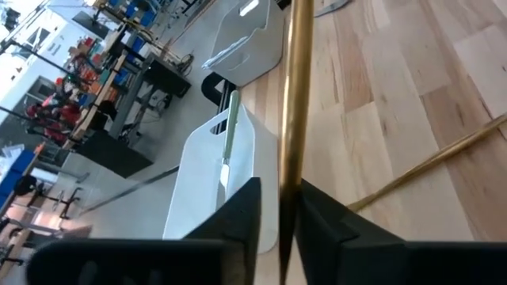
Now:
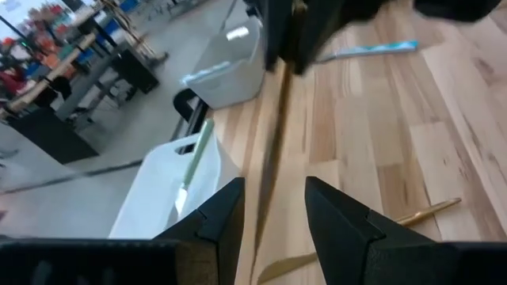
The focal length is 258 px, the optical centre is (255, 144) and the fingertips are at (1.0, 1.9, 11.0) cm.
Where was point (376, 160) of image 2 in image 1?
[418, 89]
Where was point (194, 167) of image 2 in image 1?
[230, 140]
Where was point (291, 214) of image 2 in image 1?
[335, 162]
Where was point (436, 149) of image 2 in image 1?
[491, 57]
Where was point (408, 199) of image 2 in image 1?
[464, 119]
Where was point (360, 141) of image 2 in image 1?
[396, 74]
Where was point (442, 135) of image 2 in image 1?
[496, 40]
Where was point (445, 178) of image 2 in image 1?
[504, 85]
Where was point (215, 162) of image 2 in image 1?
[250, 132]
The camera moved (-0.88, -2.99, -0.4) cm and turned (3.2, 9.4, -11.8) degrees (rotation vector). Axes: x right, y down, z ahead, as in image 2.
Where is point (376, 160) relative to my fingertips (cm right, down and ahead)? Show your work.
In image 1: (418, 89)
Lens distortion: small
Without the rotation = (418, 89) rotated by (-3.2, -9.4, 11.8) degrees = (369, 135)
Shift in y = 135 - 160 = -25 px
Pixels from centre = 135 - 144 = -9 px
Depth = (focal length * move down - pixels from centre * move ahead) / shift = (258 * (-2.99) - (-9) * (-0.4)) / (-25) = (-771.42 - 3.6) / (-25) = -775.02 / (-25) = 31.0 cm
Right of the camera ≈ 14.7 cm
Down from the camera ≈ 1.9 cm
From the fingertips = (right, down, depth) - fingertips = (14.7, 1.9, 31.0) - (1.0, 1.9, 11.0) = (13.7, 0.0, 20.0) cm
Would the fingertips close on that exact spot? no
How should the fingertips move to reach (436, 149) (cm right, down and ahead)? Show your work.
In image 1: (491, 57)
Lens distortion: small
Without the rotation = (491, 57) rotated by (-3.2, -9.4, 11.8) degrees = (430, 121)
Shift in y = 121 - 149 = -28 px
Pixels from centre = 121 - 144 = -23 px
Depth = (focal length * move down - pixels from centre * move ahead) / shift = (258 * (-2.99) - (-23) * (-0.4)) / (-28) = (-771.42 - 9.2) / (-28) = -780.62 / (-28) = 27.9 cm
Right of the camera ≈ 20.0 cm
Down from the camera ≈ 0.5 cm
From the fingertips = (right, down, depth) - fingertips = (20.0, 0.5, 27.9) - (1.0, 1.9, 11.0) = (19.0, -1.4, 16.9) cm
Would the fingertips close on that exact spot? no
